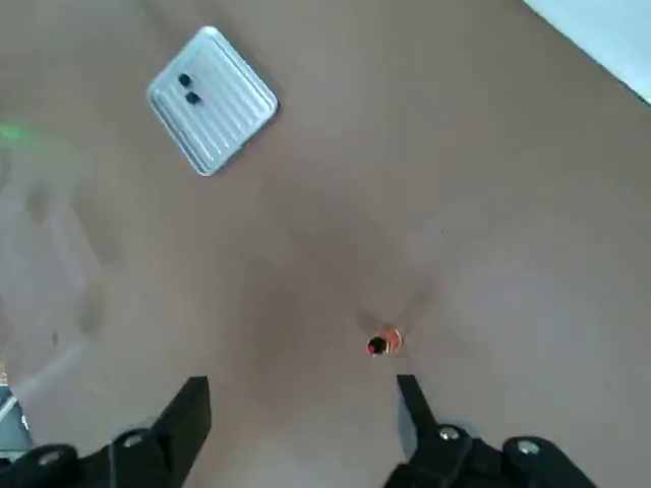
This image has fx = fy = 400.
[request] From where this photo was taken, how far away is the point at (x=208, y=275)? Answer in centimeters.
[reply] 70.8 cm
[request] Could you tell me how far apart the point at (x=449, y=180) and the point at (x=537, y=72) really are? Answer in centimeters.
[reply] 19.7 cm
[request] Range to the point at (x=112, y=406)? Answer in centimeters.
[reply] 74.0 cm
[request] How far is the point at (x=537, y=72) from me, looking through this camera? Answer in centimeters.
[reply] 56.5 cm
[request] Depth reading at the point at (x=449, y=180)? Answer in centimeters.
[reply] 58.8 cm
